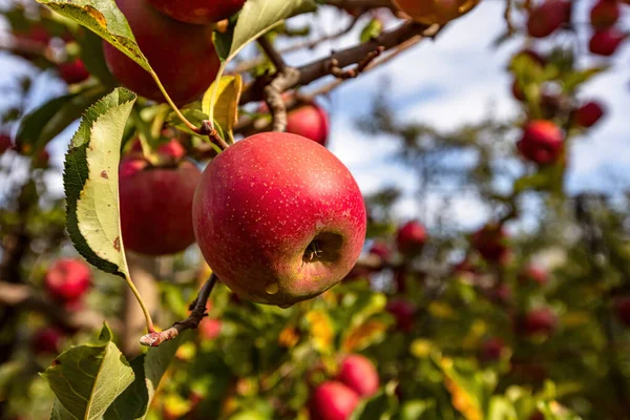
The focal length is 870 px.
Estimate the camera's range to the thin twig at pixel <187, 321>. 385 mm, roughly.
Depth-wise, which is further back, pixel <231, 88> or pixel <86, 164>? I think pixel <231, 88>.
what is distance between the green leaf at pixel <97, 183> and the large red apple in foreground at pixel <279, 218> Just about 79 mm.
